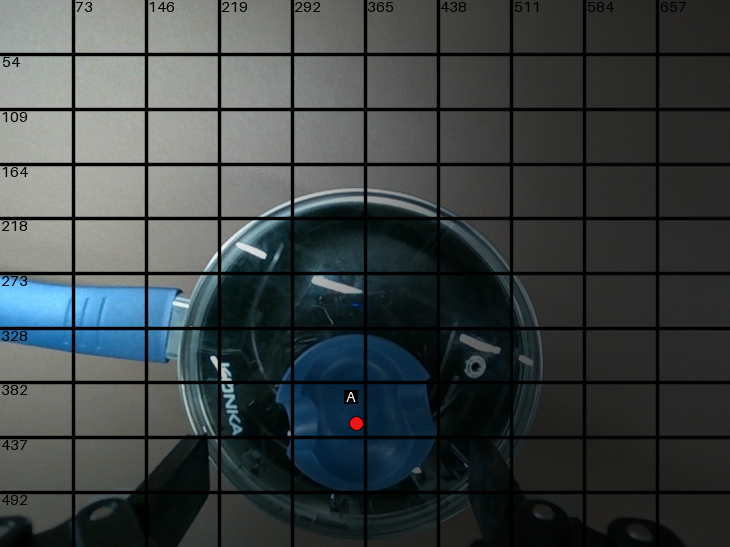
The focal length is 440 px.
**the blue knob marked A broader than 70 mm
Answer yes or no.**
no

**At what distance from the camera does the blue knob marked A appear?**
172 mm

